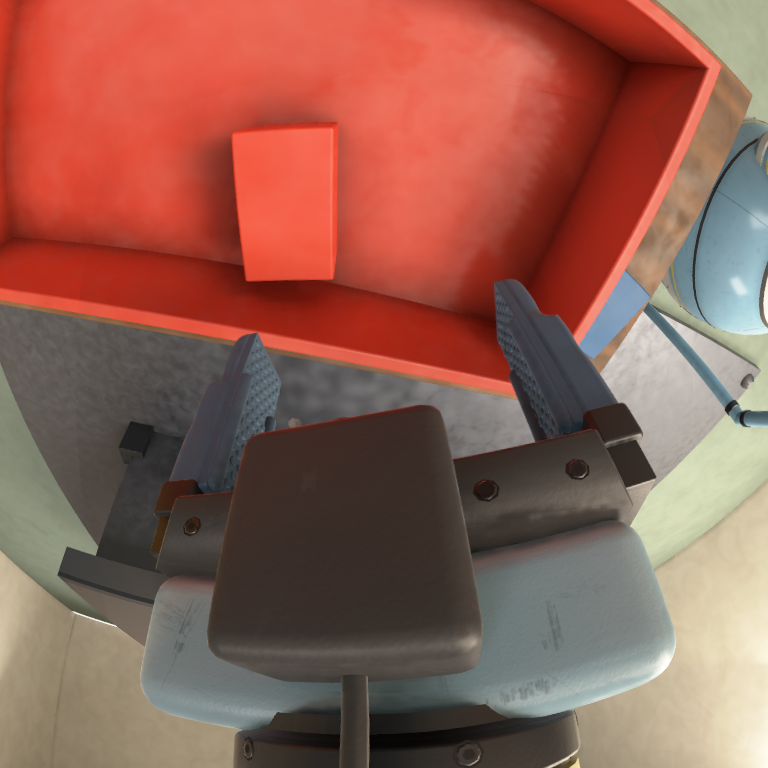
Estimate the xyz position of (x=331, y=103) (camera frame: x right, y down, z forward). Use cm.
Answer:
(-3.5, -18.6, 21.3)

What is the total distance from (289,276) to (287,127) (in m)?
0.097

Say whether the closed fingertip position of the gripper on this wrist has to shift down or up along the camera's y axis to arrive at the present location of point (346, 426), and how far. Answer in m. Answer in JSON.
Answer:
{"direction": "down", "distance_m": 0.026}

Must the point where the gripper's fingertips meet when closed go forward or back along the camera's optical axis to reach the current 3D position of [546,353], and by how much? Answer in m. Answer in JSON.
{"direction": "back", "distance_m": 0.051}

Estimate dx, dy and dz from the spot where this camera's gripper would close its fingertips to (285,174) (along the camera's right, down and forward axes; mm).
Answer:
(-55, -101, 44)

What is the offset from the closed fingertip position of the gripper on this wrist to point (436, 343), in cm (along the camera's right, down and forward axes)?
(4.0, -0.9, 12.5)

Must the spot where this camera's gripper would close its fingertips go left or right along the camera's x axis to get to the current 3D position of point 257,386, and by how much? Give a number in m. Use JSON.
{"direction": "left", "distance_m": 0.046}

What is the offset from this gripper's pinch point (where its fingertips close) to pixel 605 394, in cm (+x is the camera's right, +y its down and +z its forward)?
(5.8, 2.3, -6.8)

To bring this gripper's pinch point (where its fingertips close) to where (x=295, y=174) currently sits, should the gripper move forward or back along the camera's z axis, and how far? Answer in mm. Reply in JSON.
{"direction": "forward", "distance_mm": 45}

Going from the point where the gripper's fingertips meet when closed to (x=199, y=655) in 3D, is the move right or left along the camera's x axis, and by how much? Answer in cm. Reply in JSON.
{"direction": "left", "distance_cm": 3.0}

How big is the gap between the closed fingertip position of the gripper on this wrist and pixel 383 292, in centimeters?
16.6

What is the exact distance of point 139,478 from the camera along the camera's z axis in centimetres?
139.7

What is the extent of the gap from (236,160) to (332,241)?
0.079 m

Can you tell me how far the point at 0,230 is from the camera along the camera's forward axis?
0.211 metres

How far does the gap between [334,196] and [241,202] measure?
5.8 cm

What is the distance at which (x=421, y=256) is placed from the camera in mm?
294

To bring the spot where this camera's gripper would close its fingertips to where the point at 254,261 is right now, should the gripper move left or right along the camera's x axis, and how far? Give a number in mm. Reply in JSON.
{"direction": "left", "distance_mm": 82}

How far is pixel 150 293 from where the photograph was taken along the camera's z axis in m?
0.229

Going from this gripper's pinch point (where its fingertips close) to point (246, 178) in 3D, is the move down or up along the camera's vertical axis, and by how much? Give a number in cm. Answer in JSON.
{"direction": "up", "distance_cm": 10.1}

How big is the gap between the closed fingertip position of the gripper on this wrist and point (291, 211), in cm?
11.6
